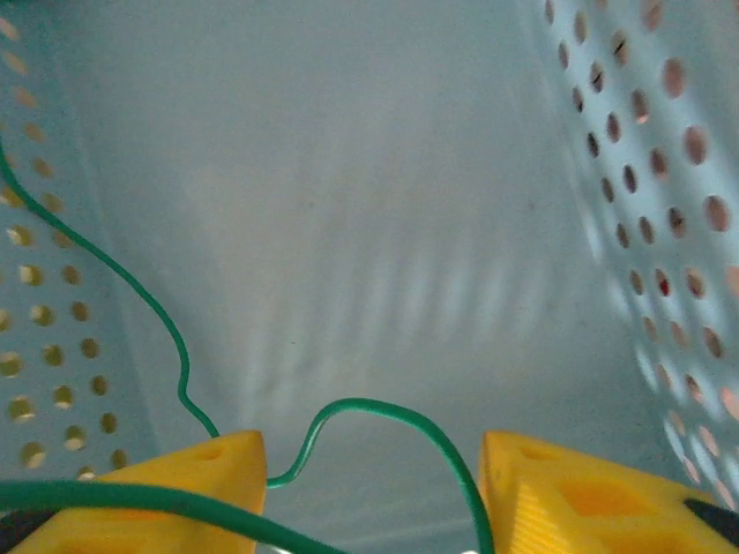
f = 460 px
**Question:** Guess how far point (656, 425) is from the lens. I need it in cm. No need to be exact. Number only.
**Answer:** 15

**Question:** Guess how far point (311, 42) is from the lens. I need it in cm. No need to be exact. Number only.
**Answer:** 18

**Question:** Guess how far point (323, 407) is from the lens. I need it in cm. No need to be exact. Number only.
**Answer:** 18

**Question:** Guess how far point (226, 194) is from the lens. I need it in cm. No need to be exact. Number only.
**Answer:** 18

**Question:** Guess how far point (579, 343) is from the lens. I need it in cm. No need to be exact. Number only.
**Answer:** 16

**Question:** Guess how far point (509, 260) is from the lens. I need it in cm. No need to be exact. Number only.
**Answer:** 16

